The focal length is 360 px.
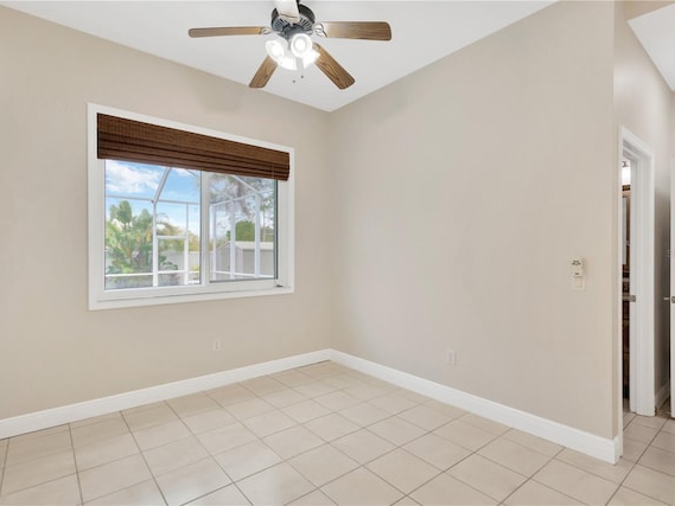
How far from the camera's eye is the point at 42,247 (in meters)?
2.52

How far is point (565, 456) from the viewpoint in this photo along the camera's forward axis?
2.26 meters

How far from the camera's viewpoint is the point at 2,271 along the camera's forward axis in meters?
2.38

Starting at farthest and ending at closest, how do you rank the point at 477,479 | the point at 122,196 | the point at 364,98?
the point at 364,98
the point at 122,196
the point at 477,479

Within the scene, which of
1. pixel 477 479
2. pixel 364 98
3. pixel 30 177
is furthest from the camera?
pixel 364 98

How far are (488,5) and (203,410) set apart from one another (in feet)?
11.7

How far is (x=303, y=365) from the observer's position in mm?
3987

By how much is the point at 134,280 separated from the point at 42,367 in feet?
2.85

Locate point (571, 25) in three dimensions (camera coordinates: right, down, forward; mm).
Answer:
(1481, -1446, 2348)

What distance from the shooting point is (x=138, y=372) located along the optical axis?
9.61ft

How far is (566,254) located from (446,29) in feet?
5.91

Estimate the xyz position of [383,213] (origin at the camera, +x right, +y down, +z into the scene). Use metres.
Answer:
(0.45, -0.39, 3.61)

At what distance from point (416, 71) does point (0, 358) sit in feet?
12.6

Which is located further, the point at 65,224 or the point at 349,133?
the point at 349,133

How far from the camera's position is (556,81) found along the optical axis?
95.2 inches

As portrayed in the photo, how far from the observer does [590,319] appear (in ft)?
7.50

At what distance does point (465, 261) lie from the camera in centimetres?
293

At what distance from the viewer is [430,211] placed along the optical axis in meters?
3.19

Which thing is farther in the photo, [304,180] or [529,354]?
[304,180]

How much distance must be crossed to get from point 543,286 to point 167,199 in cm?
315

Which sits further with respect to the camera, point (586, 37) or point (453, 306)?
point (453, 306)

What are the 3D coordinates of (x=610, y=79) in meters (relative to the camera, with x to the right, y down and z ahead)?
(1.63, -1.03, 2.21)

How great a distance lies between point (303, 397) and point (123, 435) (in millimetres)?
1353
